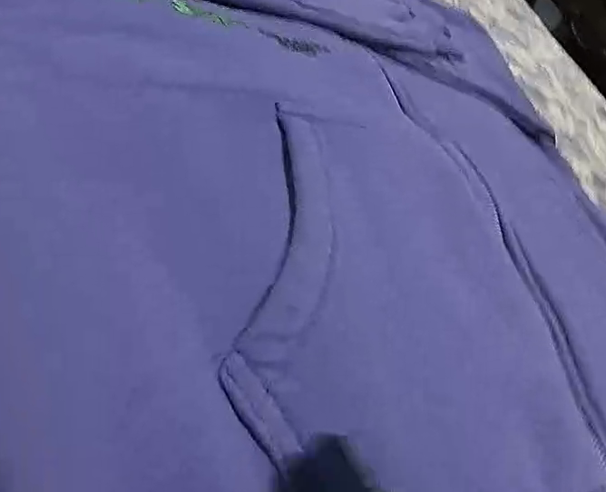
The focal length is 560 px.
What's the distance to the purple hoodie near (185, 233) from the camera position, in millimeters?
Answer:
157mm.
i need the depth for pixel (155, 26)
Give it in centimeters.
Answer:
24.3cm.
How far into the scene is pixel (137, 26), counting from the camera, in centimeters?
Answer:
23.5cm.
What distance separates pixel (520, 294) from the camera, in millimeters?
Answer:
236mm.
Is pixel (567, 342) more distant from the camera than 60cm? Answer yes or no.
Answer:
No.
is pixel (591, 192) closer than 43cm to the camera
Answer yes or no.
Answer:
No.
